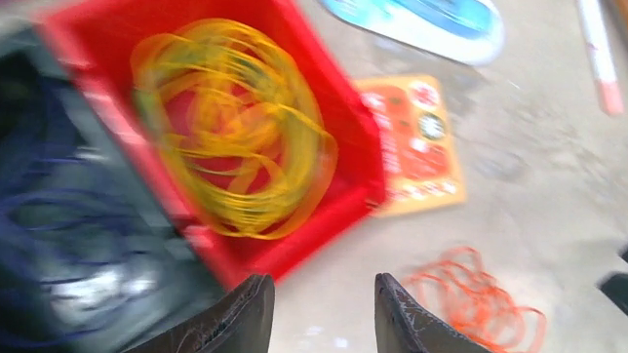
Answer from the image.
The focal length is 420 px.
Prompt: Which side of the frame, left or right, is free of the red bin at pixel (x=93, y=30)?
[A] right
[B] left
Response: A

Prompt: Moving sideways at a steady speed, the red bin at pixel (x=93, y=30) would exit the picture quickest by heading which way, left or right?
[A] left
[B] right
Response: A

